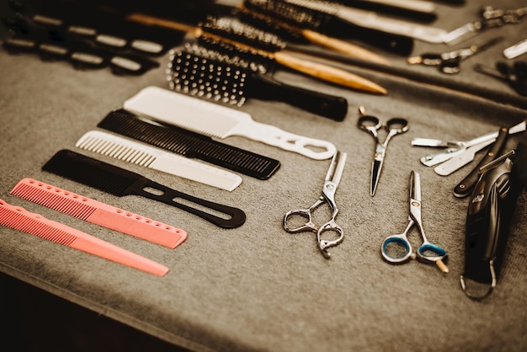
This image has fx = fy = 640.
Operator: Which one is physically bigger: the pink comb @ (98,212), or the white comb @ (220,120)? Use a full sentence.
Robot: Physically, out of the white comb @ (220,120) and the pink comb @ (98,212), the larger is the white comb.
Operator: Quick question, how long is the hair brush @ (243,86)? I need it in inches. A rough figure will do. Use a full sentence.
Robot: In real life, the hair brush @ (243,86) is about 8 in long.
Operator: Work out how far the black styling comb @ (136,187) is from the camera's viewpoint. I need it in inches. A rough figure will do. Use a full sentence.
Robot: The range from the camera to the black styling comb @ (136,187) is 25 in.
